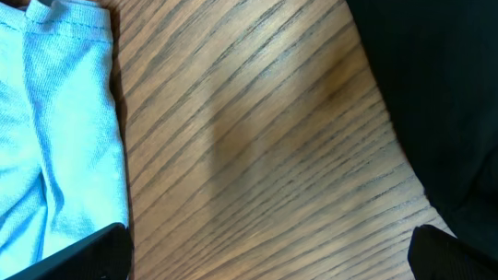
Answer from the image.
the black fabric located at 462,25 vertical displacement from fingertip boresight, wrist camera: Up: 0.059 meters
the black fabric located at 462,25 side-to-side offset from the jaws: Right: 0.082 meters
fingertip-to-pale blue cloth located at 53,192 distance: 0.152 meters
forward gap from fingertips along the gripper's pointing direction to the black fabric located at 462,25: 0.064 meters
